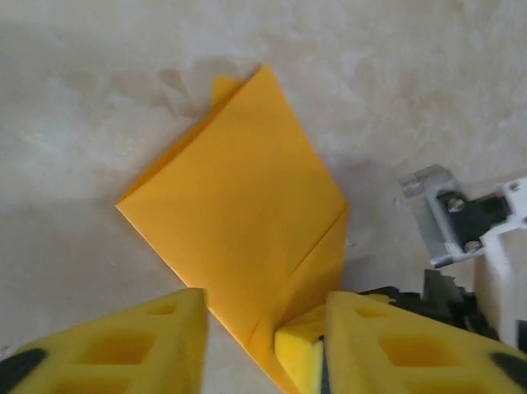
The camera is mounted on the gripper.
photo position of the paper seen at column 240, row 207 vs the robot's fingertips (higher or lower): Higher.
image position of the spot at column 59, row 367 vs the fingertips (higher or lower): Lower.
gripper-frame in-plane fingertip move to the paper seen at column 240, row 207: Left by 0.012 m, down by 0.030 m.
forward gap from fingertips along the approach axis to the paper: 0.091 m.
